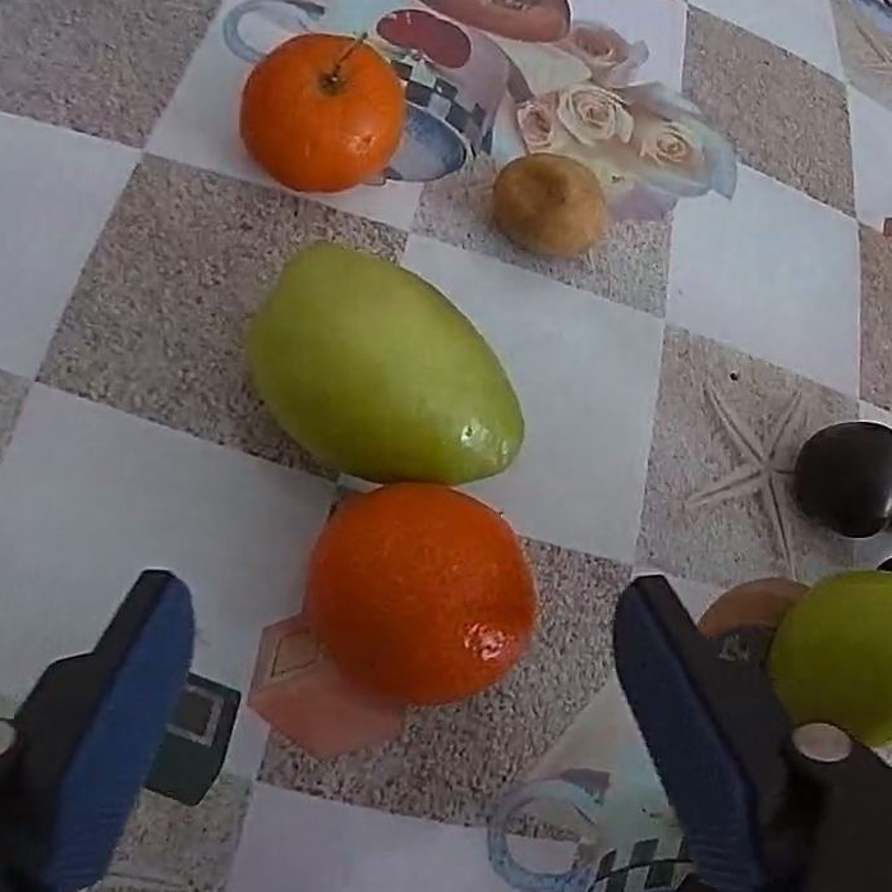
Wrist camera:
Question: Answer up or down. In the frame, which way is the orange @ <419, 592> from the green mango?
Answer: Down

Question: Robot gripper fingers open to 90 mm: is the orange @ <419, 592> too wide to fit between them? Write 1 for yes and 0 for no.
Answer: 0

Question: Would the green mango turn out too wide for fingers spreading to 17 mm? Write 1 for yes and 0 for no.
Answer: 1

